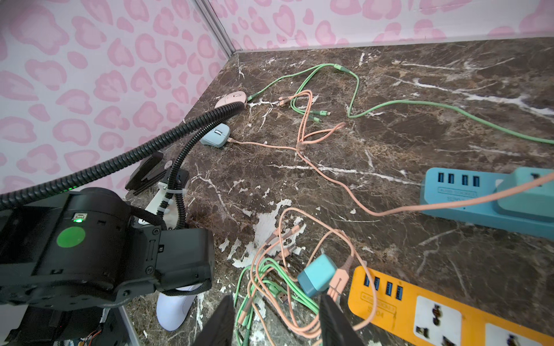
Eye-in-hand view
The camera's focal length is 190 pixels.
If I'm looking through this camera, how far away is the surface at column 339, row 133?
0.362m
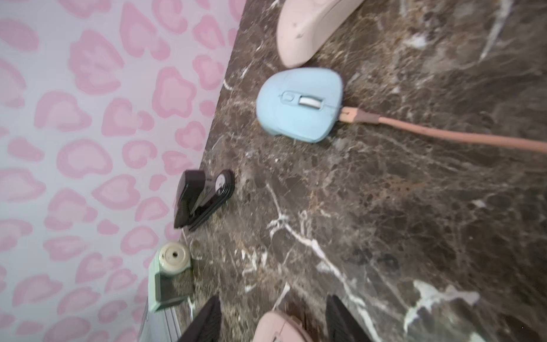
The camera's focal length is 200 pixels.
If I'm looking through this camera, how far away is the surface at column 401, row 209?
0.130m
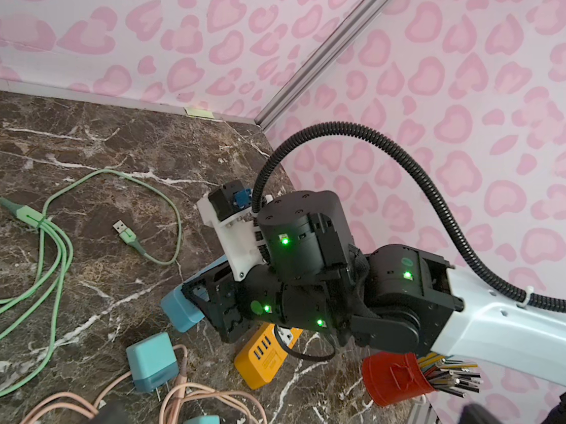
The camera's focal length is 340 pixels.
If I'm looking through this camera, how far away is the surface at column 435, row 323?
0.256m
